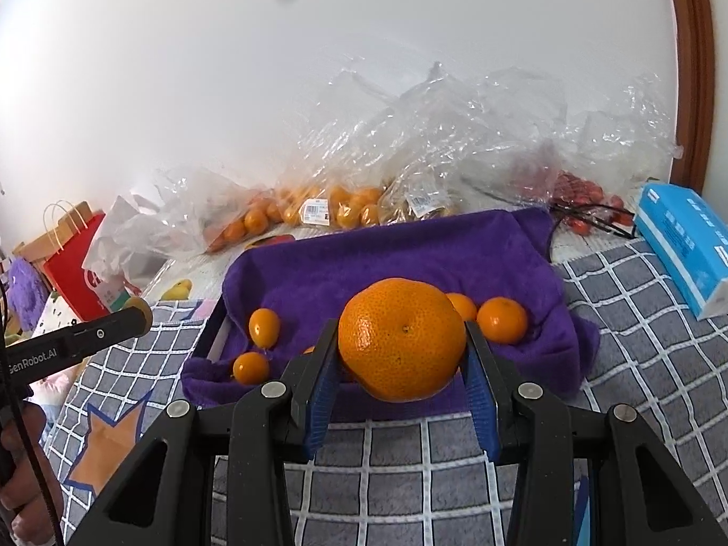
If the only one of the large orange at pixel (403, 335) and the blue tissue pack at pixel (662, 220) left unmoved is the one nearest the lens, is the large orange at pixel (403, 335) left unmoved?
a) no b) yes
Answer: b
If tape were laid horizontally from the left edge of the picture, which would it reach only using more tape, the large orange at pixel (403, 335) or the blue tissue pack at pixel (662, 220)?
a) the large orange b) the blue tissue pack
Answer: b
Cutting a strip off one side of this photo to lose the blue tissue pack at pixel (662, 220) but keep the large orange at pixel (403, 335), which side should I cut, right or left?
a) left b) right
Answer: b
